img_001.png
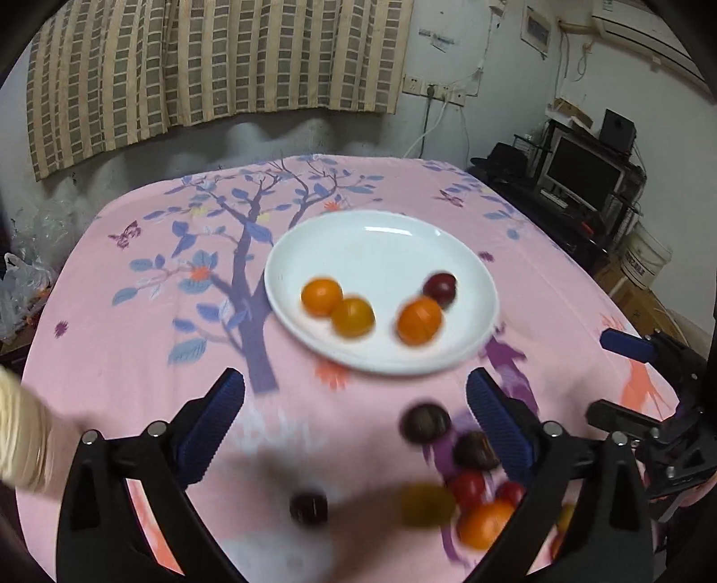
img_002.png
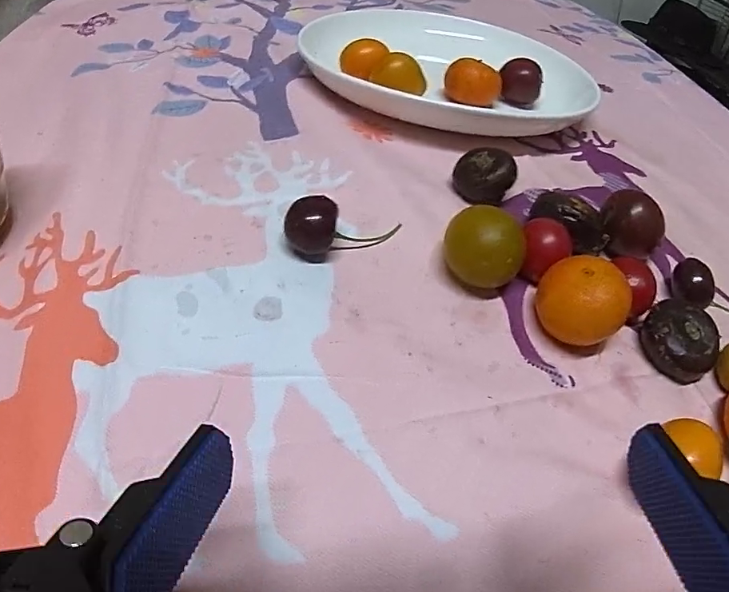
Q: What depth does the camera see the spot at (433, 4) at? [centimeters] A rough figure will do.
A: Roughly 58 cm.
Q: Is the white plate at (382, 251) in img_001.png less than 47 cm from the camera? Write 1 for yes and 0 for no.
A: 1
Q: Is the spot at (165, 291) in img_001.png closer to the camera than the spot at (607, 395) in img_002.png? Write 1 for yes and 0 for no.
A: 0
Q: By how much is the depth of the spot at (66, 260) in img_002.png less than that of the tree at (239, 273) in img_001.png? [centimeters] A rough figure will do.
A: 9 cm.
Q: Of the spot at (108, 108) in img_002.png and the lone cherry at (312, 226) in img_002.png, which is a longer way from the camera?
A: The spot at (108, 108) in img_002.png.
